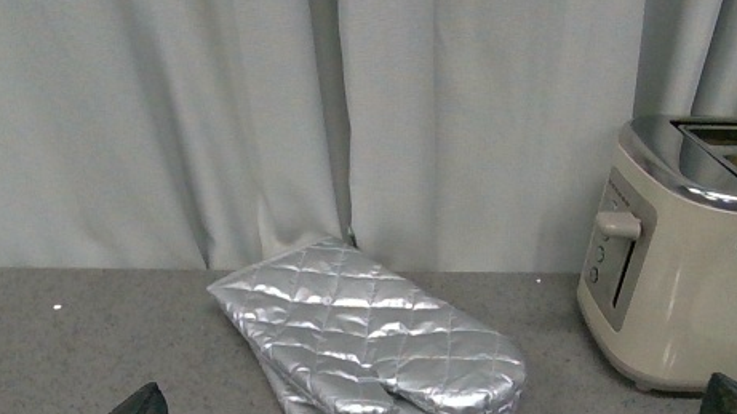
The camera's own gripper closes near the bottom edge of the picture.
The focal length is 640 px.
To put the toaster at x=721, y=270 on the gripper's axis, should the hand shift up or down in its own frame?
It's down in the gripper's frame.
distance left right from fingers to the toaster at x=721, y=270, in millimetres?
Roughly 237 millimetres to the right.
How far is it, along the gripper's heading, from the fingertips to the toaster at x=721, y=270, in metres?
0.306 metres.
